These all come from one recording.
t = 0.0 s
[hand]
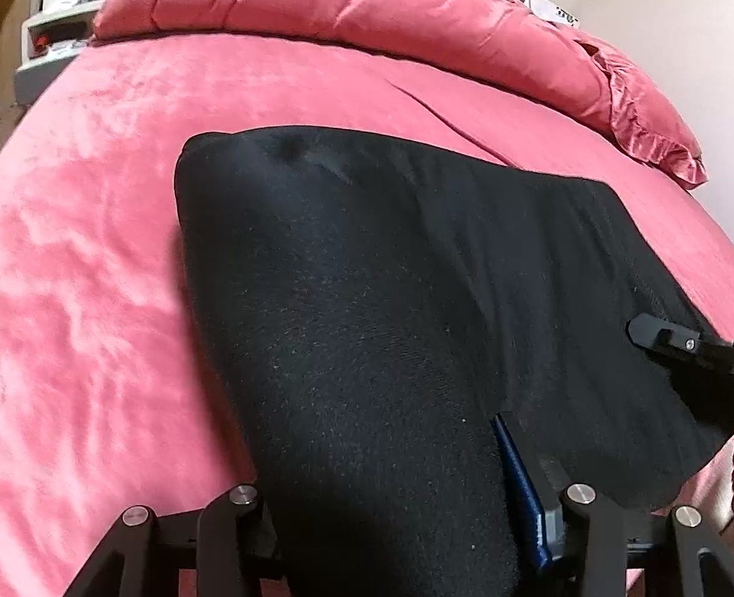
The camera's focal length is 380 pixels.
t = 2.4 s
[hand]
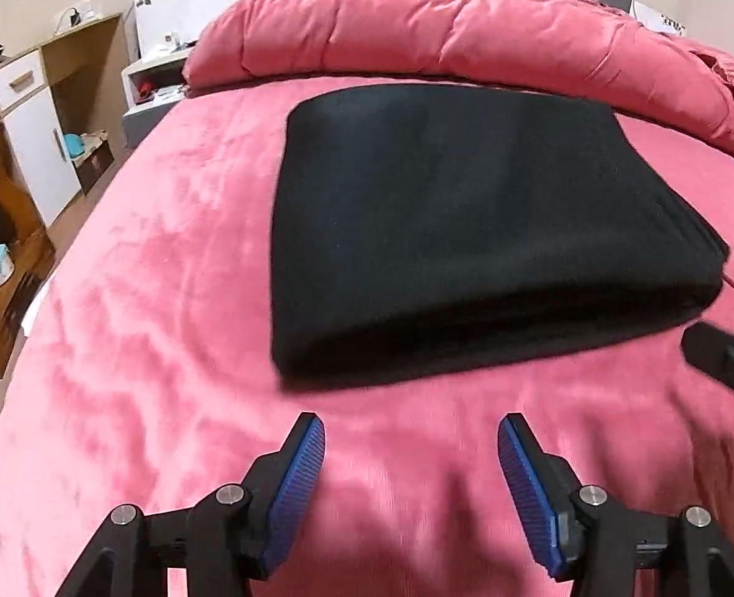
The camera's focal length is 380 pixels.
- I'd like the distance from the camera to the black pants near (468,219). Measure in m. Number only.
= 0.176
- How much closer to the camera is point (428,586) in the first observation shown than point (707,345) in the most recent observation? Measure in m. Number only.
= 0.027
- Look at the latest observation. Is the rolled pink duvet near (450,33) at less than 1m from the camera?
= yes
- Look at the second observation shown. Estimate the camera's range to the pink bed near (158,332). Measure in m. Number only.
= 0.213
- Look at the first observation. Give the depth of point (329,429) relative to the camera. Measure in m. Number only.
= 0.093
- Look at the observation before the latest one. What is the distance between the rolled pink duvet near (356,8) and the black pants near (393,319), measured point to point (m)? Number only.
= 0.629
